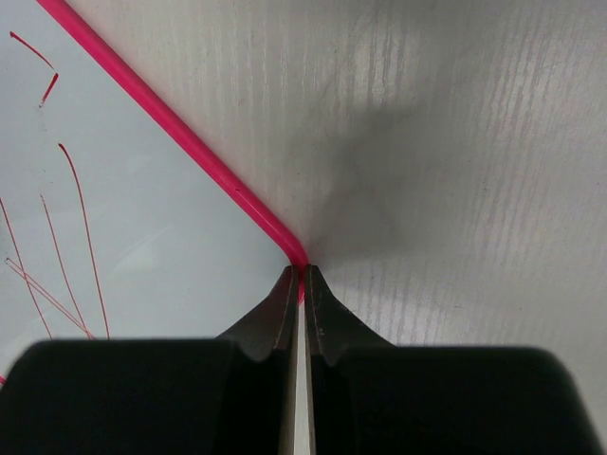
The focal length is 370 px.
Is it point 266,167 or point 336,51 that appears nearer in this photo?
point 336,51

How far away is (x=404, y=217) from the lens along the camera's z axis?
0.426ft

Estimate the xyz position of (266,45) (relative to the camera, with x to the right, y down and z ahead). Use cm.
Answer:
(-1.2, -6.1, 11.9)

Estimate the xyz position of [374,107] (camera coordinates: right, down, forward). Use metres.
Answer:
(0.022, -0.040, 0.117)

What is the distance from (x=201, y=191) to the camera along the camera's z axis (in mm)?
150

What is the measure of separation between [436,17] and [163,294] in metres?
0.16

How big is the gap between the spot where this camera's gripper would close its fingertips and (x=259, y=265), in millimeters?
20

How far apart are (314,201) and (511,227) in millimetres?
67

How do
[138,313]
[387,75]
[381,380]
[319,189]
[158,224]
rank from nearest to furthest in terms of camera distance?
1. [381,380]
2. [387,75]
3. [319,189]
4. [158,224]
5. [138,313]

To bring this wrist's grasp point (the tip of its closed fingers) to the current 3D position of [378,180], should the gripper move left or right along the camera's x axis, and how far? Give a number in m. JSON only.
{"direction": "right", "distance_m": 0.027}

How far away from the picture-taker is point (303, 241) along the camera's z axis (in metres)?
0.15

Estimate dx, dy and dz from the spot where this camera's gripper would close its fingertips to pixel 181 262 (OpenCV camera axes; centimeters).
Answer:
(-5.5, -0.4, 2.1)

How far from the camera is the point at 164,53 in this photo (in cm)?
13.1

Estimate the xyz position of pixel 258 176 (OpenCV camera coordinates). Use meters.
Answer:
(-0.017, -0.021, 0.140)

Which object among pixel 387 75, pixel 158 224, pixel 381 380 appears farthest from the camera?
pixel 158 224

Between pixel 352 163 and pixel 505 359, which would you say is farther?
pixel 352 163

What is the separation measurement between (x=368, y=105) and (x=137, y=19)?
8.7 cm

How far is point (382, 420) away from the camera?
30 millimetres

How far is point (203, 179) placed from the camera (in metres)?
0.15

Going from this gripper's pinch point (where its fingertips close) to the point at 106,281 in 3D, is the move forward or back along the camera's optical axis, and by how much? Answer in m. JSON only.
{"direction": "forward", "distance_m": 0.043}

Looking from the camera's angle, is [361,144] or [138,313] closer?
[361,144]

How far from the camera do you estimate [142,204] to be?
163mm

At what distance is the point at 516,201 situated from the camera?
4.60 inches

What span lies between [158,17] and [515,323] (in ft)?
0.55

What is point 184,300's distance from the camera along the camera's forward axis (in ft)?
0.59

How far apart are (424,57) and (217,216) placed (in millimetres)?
95

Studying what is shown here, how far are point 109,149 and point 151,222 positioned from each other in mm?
35
